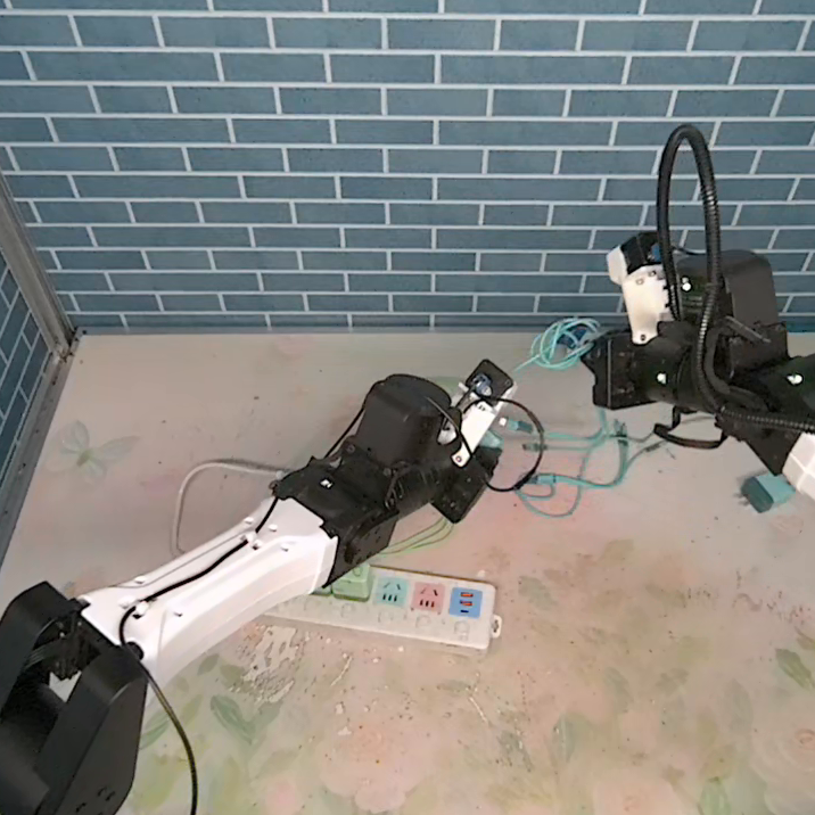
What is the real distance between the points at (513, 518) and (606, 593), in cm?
14.1
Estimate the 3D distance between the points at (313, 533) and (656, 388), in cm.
31.0
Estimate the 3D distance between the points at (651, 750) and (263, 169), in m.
0.82
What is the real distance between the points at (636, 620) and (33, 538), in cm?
73.1
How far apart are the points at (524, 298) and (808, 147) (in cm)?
42.0
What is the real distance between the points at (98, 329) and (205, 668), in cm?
61.0
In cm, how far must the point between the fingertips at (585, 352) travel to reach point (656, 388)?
13.2
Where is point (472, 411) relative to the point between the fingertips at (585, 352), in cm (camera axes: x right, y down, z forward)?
-11.5, 5.7, -8.3
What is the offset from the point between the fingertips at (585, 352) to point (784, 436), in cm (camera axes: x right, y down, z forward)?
8.5, 7.3, -25.8
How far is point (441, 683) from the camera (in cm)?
90.3
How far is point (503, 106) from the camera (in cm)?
99.9
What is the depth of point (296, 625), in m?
0.93
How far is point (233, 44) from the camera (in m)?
0.94
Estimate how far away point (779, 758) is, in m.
0.85
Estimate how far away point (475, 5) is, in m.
0.91
